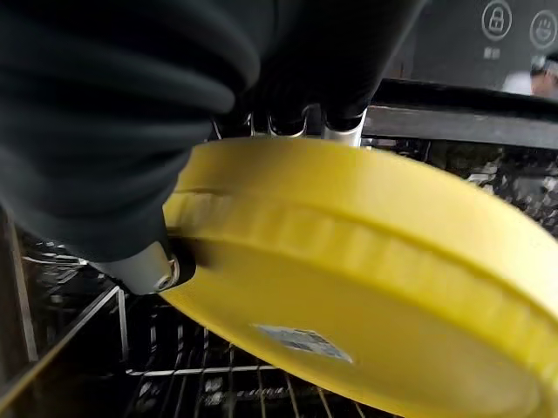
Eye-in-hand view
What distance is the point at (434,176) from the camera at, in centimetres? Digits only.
8.4

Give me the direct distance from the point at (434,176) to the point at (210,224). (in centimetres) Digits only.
7.3

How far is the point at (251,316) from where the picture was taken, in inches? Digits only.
6.0

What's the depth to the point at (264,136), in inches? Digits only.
4.1

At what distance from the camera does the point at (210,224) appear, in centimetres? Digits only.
9.4

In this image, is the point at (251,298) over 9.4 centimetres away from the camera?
yes

